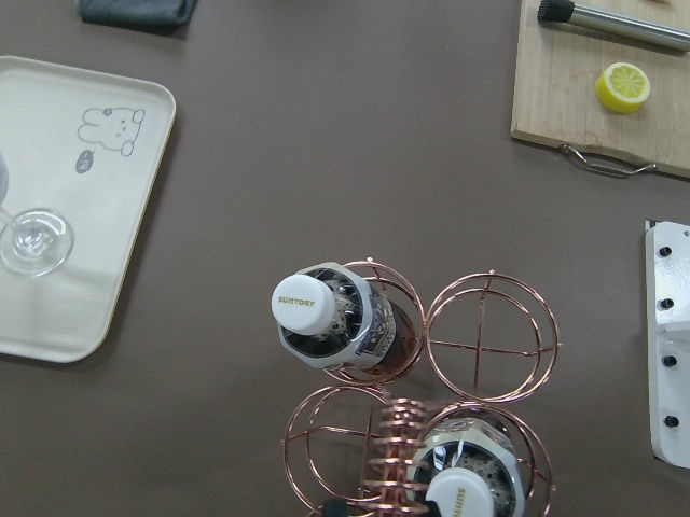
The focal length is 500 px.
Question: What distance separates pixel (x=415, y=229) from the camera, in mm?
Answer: Approx. 542 millimeters

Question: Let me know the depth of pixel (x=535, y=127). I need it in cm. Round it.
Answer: Approx. 58 centimeters

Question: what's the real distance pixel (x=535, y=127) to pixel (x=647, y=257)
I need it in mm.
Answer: Approx. 193 millimeters

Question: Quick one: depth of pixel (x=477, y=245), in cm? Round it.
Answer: Approx. 54 centimeters

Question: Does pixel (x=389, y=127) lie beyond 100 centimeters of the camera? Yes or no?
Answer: No

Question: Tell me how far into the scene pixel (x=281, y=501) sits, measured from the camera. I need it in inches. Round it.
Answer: Approx. 17 inches

